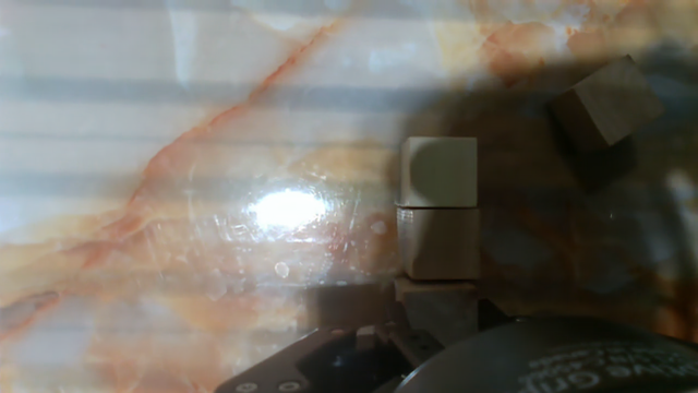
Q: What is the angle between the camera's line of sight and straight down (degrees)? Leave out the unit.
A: 2
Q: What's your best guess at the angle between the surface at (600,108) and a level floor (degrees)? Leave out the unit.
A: 2
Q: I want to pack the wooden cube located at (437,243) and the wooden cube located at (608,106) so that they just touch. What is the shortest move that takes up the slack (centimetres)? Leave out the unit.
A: 6.0
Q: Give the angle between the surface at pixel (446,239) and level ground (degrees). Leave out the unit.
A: 3
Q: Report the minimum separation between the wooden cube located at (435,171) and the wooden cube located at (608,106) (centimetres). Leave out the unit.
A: 4.6
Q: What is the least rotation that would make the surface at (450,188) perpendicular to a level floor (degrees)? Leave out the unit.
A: 88
